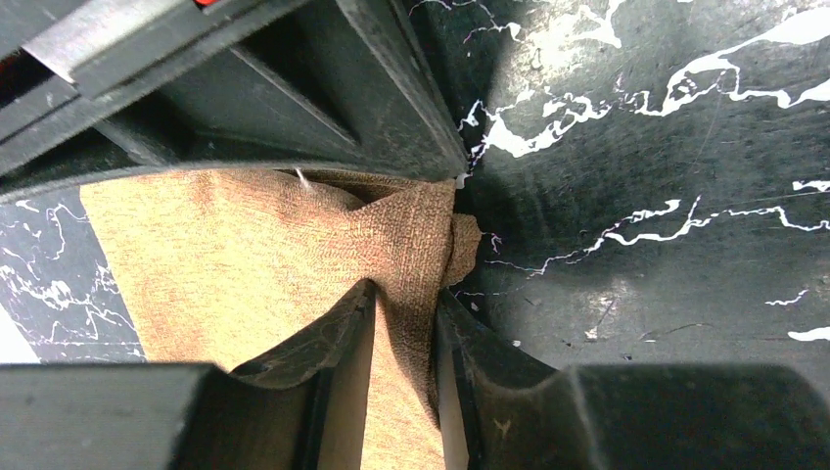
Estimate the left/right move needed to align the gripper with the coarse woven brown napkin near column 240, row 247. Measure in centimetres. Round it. 7 to the left
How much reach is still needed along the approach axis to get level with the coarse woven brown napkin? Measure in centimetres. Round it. 4
